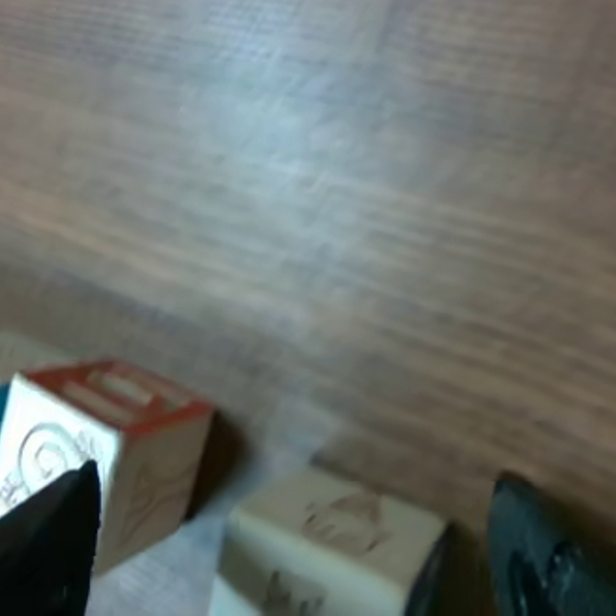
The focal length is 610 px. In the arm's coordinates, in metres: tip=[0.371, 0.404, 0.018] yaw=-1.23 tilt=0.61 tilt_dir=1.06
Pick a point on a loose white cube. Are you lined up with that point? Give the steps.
Loose white cube: at (328, 540)
Going straight down, the gripper lands at: (312, 485)
Gap right in the picture ≈ 0.005 m
Gap up in the picture ≈ -0.006 m
Picture right, in the arm's axes = (cos(yaw), sin(yaw)) = (cos(-1.23), sin(-1.23)) = (0.334, -0.942)
Picture up, in the arm's axes = (-sin(yaw), cos(yaw)) = (0.942, 0.334)
Move = gap right × picture right + gap up × picture up = 0.005 × (0.334, -0.942) + (-0.006) × (0.942, 0.334) = (-0.004, -0.007) m
New position = tip + move = (0.371, 0.404) + (-0.004, -0.007) = (0.367, 0.397) m
Length of the move = √((-0.004)² + (-0.007)²) = 0.008 m
Lined up (within 0.02 m)? 0.008 < 0.02, so yes
